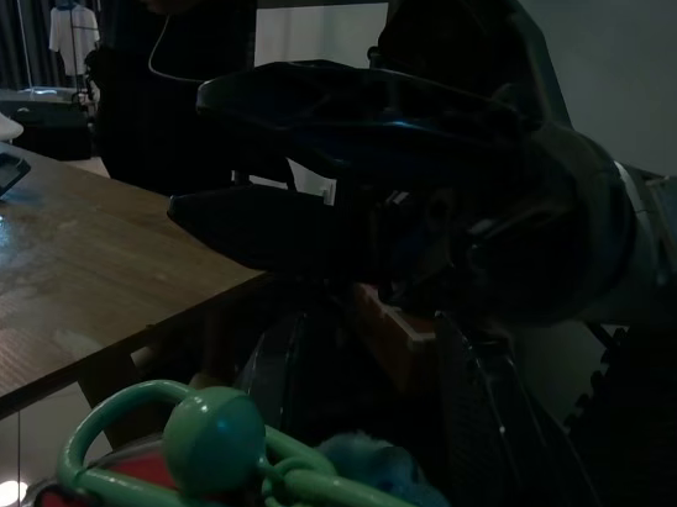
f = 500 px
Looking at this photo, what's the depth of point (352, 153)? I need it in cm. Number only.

9.0

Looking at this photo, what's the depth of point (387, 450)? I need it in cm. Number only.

8.5

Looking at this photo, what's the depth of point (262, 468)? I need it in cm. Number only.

6.2

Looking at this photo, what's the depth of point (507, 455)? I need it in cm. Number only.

6.8

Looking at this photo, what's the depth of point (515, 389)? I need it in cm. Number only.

7.8

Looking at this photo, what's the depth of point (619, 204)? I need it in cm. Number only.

13.5

